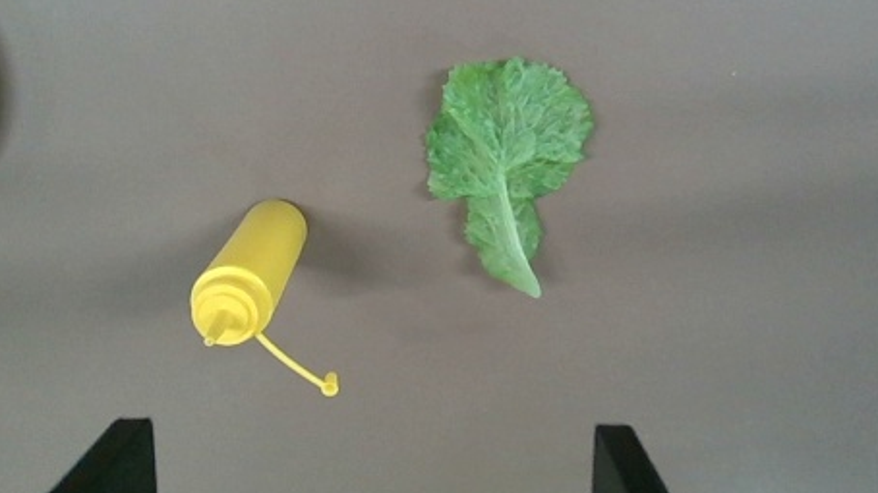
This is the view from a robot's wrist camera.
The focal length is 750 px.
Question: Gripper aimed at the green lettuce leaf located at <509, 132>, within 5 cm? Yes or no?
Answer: no

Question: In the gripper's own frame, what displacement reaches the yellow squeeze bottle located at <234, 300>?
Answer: left by 10 cm / down by 4 cm / forward by 25 cm

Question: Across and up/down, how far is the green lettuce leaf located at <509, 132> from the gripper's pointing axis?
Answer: right by 7 cm / up by 4 cm

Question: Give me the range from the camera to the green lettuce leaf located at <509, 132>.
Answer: 53 cm

